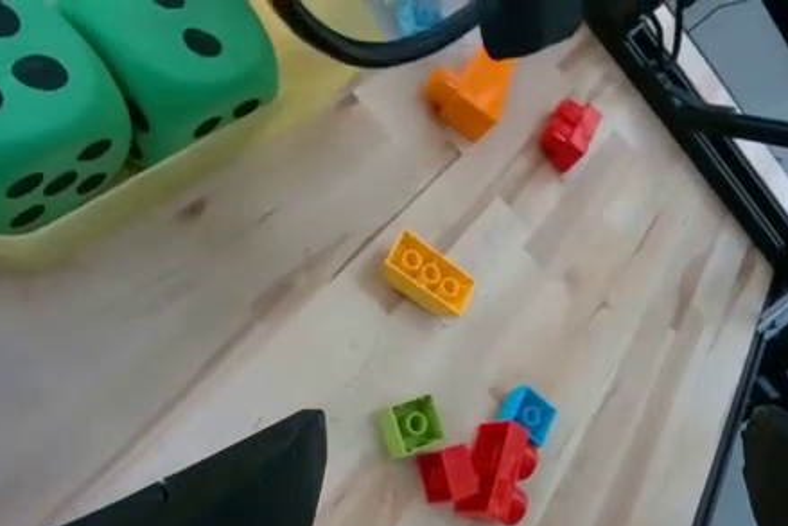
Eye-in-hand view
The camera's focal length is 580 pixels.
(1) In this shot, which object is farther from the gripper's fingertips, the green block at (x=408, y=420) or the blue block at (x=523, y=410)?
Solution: The blue block
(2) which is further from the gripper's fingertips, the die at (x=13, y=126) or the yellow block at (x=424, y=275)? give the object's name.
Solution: The yellow block
